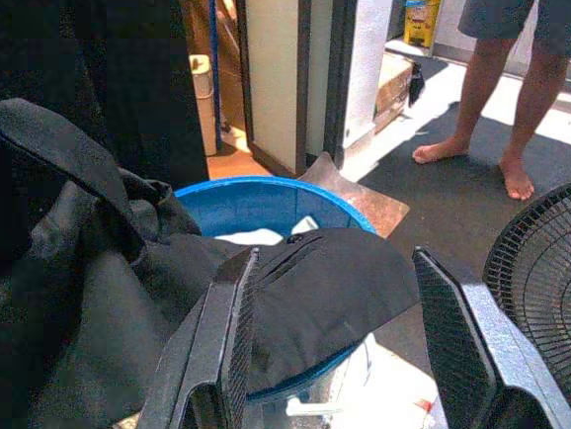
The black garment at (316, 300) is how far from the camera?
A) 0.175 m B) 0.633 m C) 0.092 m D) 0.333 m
D
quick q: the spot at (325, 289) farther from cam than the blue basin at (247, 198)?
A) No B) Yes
A
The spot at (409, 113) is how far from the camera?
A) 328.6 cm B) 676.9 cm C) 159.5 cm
C
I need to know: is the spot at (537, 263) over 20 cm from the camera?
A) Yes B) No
A
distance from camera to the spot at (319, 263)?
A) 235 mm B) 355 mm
B
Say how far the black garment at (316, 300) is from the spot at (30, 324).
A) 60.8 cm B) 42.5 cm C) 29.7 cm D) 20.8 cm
D
